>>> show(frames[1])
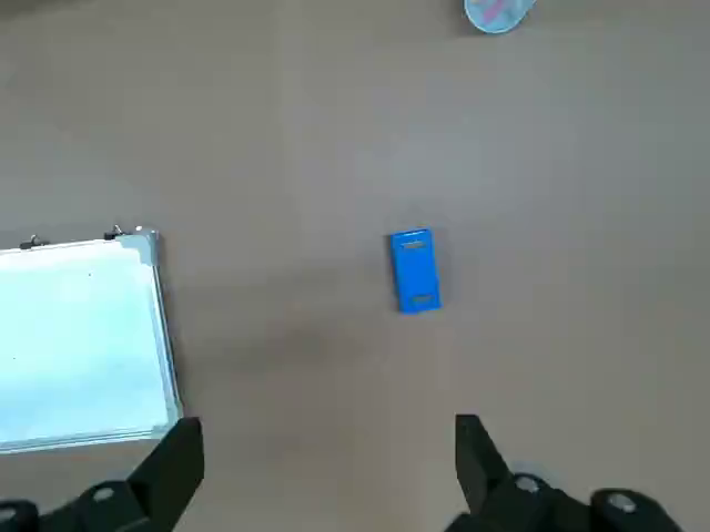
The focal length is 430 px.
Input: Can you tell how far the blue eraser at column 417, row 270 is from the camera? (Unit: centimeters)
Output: 57cm.
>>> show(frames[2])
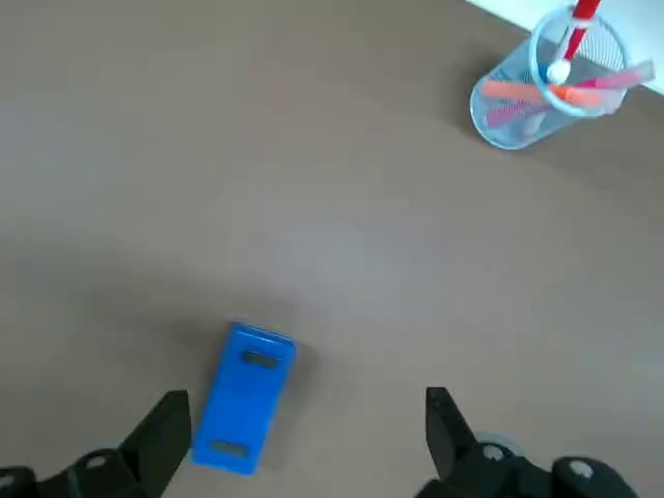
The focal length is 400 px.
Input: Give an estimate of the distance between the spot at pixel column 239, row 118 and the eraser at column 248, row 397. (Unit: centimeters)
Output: 24cm.
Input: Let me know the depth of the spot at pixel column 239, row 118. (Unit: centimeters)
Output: 36cm.
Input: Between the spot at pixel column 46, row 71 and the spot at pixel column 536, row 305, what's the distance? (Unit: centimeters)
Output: 49cm.
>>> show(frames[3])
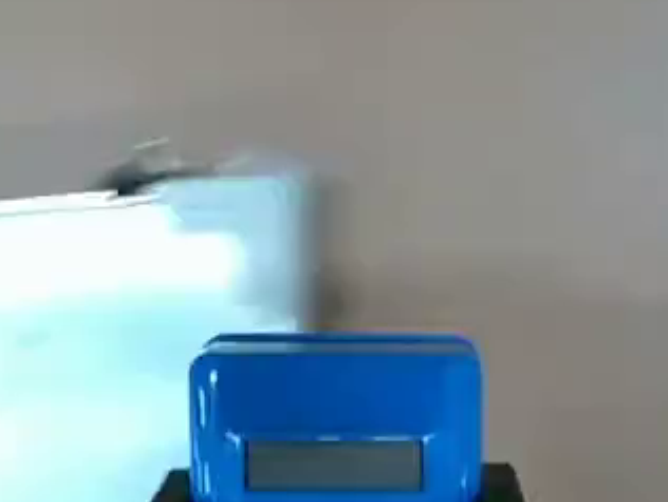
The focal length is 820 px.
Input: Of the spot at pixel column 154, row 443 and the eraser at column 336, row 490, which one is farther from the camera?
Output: The spot at pixel column 154, row 443.
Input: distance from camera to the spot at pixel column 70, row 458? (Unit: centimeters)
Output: 28cm.
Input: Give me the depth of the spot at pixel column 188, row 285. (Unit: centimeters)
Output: 27cm.
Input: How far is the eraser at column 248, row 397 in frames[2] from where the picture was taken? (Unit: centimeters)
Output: 31cm.
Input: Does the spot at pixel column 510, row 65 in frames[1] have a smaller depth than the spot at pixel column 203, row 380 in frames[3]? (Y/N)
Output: N.
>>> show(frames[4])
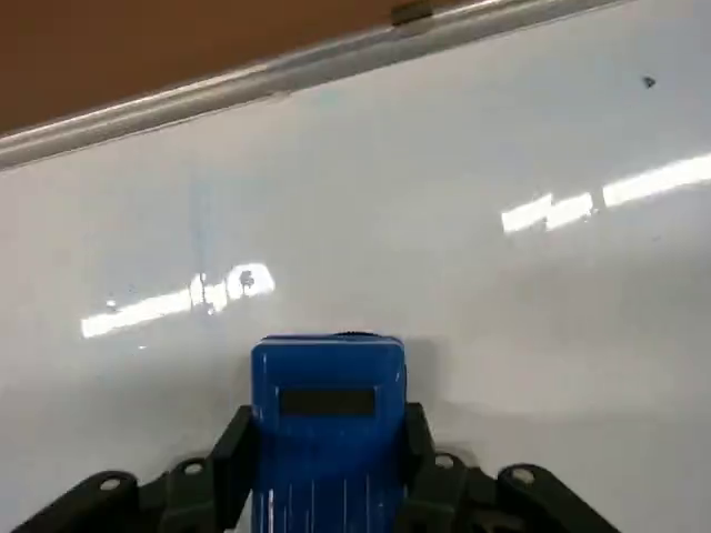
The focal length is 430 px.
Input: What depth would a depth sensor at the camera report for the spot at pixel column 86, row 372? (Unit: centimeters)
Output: 19cm.
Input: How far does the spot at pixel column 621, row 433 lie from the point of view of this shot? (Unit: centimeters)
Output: 15cm.
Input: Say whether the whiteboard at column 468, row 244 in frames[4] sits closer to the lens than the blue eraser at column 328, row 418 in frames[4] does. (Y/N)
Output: N.
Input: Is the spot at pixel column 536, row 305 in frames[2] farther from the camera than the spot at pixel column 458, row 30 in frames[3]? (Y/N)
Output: Y.
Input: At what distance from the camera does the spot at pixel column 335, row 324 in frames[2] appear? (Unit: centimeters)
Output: 36cm.
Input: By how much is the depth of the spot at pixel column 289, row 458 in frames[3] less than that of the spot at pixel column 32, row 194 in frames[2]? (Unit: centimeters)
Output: 19cm.
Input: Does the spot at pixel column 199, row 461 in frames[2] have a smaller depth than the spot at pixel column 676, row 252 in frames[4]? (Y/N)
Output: N.
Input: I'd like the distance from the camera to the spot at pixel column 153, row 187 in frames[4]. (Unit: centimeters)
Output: 19cm.
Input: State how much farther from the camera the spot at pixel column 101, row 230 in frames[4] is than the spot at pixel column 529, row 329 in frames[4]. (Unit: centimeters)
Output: 3cm.
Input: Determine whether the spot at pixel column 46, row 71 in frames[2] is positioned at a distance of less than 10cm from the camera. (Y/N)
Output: N.
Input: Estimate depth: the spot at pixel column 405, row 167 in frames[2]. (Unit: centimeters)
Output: 38cm.
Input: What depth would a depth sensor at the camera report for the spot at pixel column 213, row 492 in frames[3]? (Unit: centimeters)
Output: 14cm.
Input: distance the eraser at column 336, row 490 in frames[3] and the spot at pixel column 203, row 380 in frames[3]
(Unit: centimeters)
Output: 3cm.
